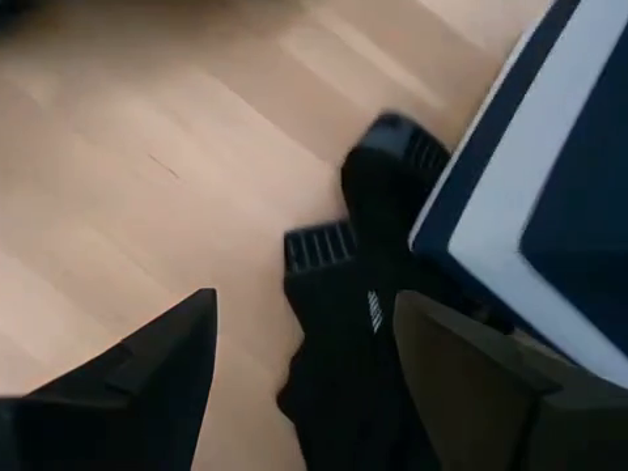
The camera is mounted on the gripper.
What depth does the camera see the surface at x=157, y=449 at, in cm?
Roughly 6.0 centimetres
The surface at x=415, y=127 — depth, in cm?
Roughly 29.8 centimetres
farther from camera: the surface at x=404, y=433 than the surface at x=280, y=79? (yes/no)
No
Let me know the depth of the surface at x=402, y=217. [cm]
Roughly 28.7 centimetres
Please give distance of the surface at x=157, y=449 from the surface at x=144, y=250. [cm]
Roughly 26.0 centimetres
